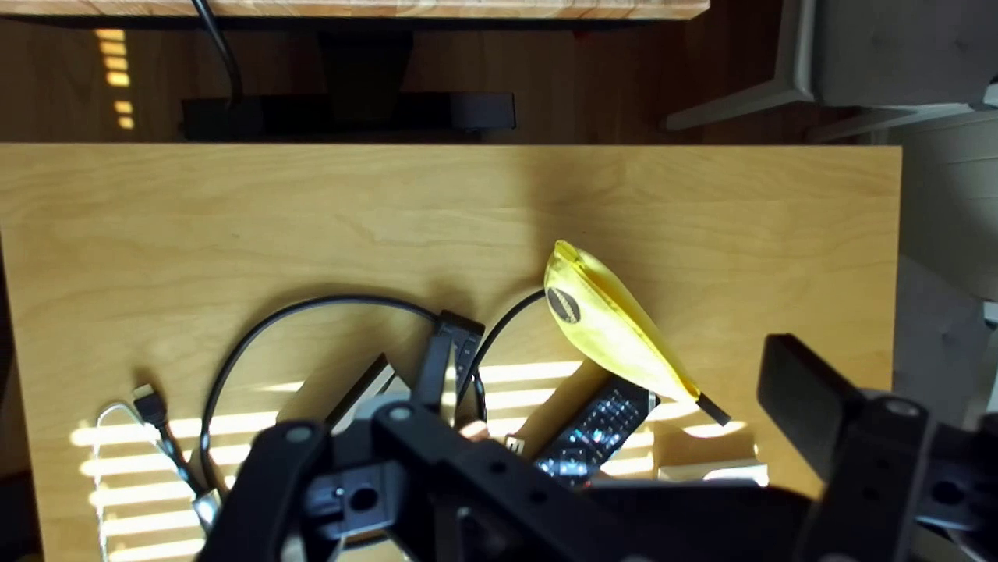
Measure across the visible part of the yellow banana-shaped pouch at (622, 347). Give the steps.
Physical size ≈ 7.0 cm
Edge pixels: (600, 365), (653, 322)
Apparent size = √((653 − 600)² + (365 − 322)²) = 68 px
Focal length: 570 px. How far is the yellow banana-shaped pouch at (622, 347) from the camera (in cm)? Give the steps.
Distance from the camera = focal length × physical size / apparent size = 570 × 7.0 / 68 = 58.7 cm
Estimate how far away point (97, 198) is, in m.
0.474
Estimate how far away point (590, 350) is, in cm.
57.5
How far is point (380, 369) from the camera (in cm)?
52.3
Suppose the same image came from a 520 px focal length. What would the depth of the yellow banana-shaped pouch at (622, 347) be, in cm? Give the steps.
Distance from the camera = focal length × physical size / apparent size = 520 × 7.0 / 68 = 53.5 cm
